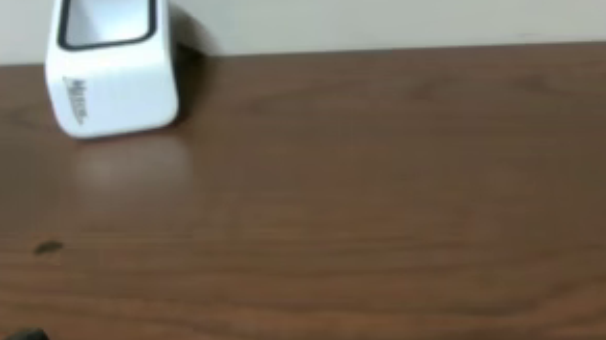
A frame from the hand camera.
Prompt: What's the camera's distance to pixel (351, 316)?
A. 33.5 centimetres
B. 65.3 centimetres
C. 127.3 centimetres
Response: A.

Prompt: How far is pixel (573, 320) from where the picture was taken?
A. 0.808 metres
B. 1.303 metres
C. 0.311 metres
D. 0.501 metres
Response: C.

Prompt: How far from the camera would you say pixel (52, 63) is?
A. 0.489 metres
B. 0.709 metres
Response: A.

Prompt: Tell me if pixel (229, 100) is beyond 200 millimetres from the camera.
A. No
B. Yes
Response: B.

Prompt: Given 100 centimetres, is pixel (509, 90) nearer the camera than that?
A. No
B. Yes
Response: B.

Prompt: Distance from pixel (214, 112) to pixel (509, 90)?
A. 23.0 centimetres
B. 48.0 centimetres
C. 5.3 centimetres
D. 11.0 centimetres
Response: A.

